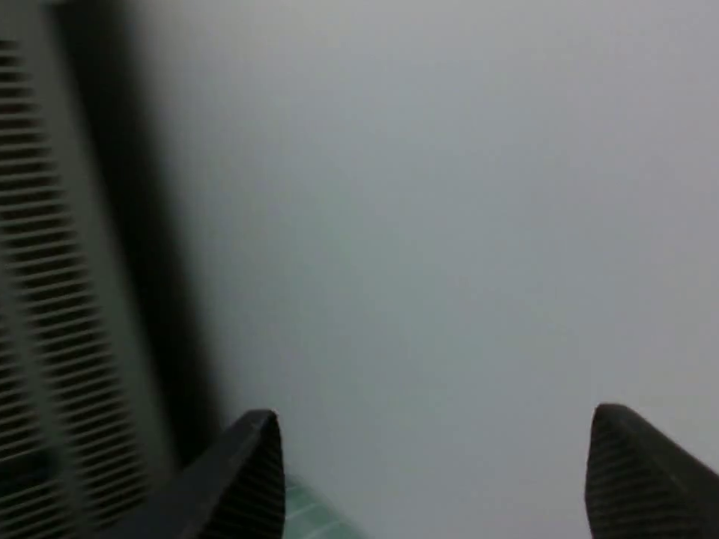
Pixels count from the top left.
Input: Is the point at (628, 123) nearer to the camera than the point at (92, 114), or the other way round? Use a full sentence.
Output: Weighing the point at (92, 114) against the point at (628, 123) for camera distance, the nearer is the point at (628, 123).
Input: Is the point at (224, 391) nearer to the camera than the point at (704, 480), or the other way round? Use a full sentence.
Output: Weighing the point at (704, 480) against the point at (224, 391) for camera distance, the nearer is the point at (704, 480).
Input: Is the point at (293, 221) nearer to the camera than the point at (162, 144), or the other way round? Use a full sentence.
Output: Weighing the point at (162, 144) against the point at (293, 221) for camera distance, the nearer is the point at (293, 221).
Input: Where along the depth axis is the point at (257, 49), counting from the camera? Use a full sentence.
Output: The camera's distance to the point at (257, 49) comes out to 20.3 in.
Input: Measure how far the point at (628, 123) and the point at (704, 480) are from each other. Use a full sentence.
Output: The Euclidean distance from the point at (628, 123) to the point at (704, 480) measures 9.6 in.
